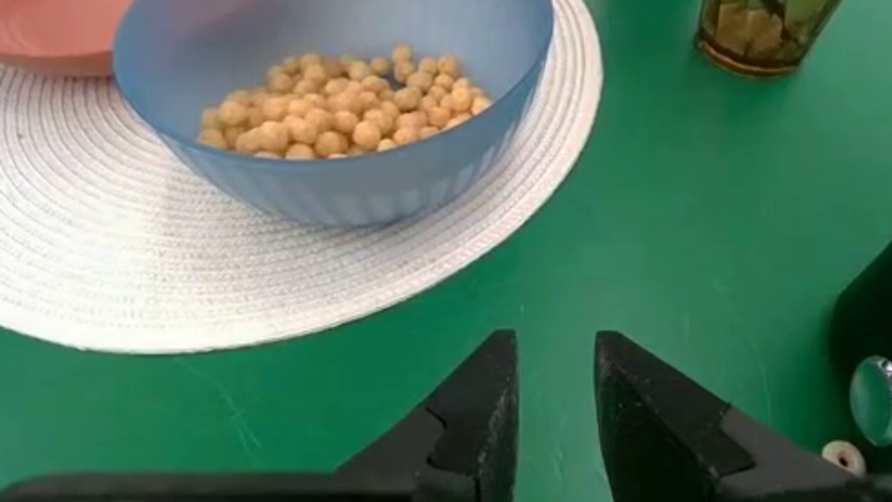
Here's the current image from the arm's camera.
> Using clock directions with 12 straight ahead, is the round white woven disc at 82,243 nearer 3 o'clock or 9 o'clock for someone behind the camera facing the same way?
9 o'clock
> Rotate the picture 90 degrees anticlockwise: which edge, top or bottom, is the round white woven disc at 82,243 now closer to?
Bottom
